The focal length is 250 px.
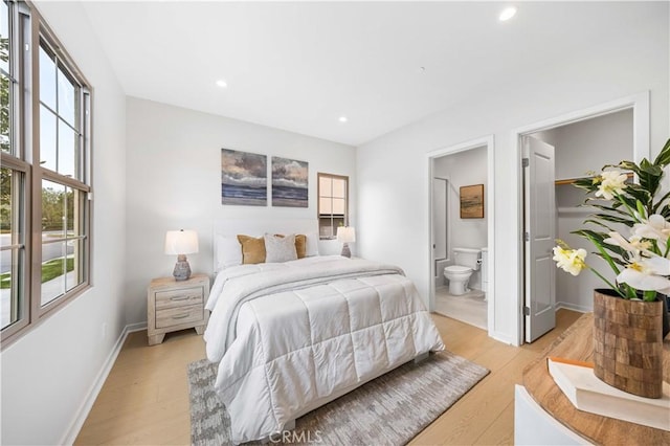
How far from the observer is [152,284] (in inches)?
103

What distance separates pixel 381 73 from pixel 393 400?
275cm

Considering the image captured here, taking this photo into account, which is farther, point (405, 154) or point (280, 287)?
point (405, 154)

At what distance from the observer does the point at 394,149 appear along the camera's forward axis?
3900 millimetres

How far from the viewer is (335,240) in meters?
4.41

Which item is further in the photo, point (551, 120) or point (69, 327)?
point (551, 120)

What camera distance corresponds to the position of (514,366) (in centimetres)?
215

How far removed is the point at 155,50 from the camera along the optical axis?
2105 mm

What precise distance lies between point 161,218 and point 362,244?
3008 millimetres

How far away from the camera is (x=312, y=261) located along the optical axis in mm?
3178

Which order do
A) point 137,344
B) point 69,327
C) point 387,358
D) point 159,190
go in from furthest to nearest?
point 159,190 > point 137,344 > point 387,358 > point 69,327

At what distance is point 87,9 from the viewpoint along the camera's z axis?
1721mm

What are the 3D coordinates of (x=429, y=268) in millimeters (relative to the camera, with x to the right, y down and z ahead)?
(1267, 609, 3391)

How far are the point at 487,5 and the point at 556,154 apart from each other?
112 inches

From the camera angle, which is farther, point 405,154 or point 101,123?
point 405,154

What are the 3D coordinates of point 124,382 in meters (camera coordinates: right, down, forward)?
(-1.62, 1.22, 1.94)

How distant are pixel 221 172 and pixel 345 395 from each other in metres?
2.92

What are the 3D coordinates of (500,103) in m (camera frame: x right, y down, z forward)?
(1.71, -1.24, 2.62)

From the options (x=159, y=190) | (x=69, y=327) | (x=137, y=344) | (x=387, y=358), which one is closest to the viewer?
(x=69, y=327)

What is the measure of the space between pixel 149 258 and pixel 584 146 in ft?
18.4

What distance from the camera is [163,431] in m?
1.51

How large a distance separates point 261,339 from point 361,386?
3.09 ft

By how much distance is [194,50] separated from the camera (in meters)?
2.09
